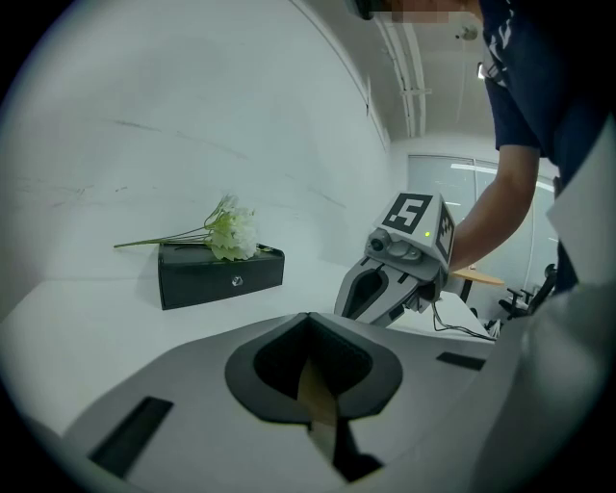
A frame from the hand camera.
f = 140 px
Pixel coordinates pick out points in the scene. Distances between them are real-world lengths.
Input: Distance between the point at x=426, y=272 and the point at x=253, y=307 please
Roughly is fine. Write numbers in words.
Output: twenty-five centimetres
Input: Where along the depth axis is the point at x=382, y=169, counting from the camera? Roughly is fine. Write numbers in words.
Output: one hundred fifty-five centimetres
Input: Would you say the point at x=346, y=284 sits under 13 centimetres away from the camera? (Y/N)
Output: N
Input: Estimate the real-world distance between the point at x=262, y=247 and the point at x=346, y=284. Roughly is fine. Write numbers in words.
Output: twenty-five centimetres
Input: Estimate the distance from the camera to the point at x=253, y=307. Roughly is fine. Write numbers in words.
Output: twenty-three centimetres
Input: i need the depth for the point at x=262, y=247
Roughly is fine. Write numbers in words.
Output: thirty-seven centimetres
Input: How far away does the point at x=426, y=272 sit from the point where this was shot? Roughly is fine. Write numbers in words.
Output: thirteen centimetres
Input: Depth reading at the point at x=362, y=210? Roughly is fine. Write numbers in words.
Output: one hundred twelve centimetres
